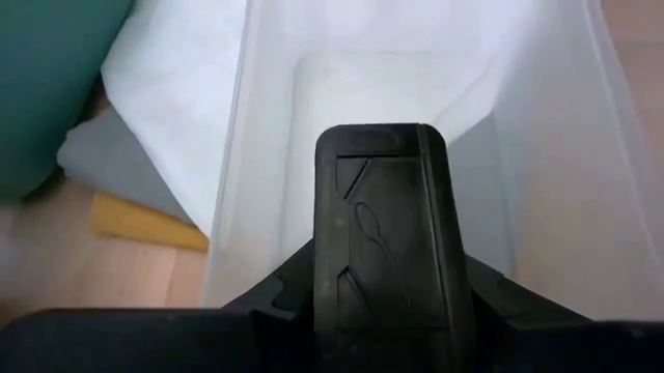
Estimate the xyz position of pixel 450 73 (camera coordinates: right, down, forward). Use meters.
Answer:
(0.067, -0.068, 0.193)

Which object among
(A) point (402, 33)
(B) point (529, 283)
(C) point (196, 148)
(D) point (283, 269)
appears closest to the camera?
(D) point (283, 269)

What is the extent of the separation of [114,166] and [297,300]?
0.151 metres

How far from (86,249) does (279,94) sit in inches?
5.17

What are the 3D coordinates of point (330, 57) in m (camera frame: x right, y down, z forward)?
(-0.003, -0.079, 0.199)

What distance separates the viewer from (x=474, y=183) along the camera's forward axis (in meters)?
0.171

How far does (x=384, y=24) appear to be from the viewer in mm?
201

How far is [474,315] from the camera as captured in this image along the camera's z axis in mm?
66

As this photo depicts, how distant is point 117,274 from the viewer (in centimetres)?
17.0

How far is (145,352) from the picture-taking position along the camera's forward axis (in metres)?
0.037

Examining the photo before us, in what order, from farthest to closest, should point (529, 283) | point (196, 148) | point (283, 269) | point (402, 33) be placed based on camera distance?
point (402, 33) > point (196, 148) > point (529, 283) > point (283, 269)

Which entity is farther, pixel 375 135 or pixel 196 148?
pixel 196 148

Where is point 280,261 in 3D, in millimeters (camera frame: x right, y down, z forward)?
(-26, 34, 160)

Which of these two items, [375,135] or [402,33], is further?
[402,33]

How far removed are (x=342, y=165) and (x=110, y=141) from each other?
15.3 cm

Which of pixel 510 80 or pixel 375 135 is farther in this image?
pixel 510 80

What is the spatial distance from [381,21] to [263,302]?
0.190 m

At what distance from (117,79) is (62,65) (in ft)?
0.084

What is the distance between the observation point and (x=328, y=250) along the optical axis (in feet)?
0.231

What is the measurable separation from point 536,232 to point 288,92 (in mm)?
146

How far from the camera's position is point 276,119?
0.588 ft

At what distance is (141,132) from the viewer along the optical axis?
0.178 metres

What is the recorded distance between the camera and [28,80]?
0.155 m
